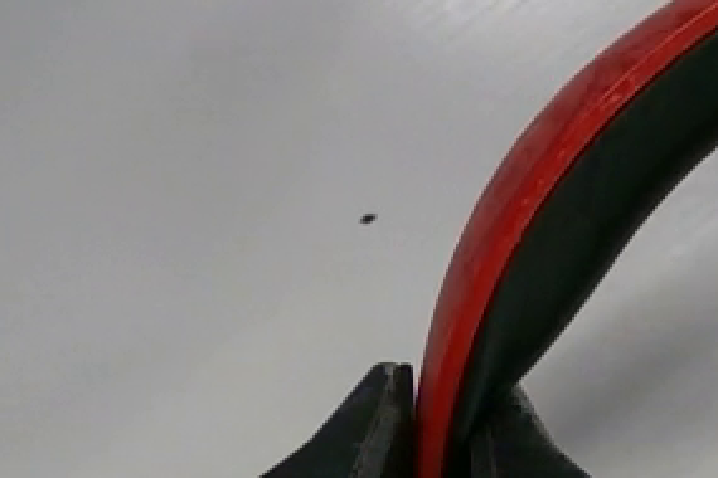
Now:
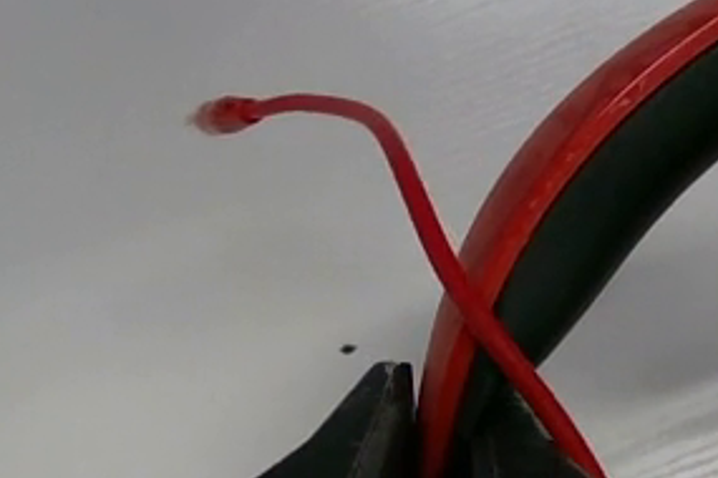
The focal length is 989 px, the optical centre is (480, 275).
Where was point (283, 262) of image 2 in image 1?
[288, 150]
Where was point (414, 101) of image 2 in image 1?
out of view
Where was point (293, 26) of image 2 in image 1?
out of view
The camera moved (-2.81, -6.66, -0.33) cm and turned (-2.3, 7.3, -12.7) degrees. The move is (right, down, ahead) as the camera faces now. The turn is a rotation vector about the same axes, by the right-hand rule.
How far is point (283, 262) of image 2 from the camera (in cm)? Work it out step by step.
In image 1: (288, 150)
Lens distortion: small
Without the rotation = (288, 150) rotated by (2.3, -7.3, 12.7) degrees = (191, 50)
Disparity in y = 50 - 262 = -212 px
Pixels from centre = 50 - 275 = -225 px
Depth = (focal length * move down - pixels from centre * move ahead) / disparity = (989 * (-6.66) - (-225) * (-0.33)) / (-212) = (-6586.74 - 74.25) / (-212) = -6660.99 / (-212) = 31.4 cm
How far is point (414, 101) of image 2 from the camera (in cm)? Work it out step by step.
In image 1: out of view, so can't triangulate
Estimated depth: about 30.9 cm
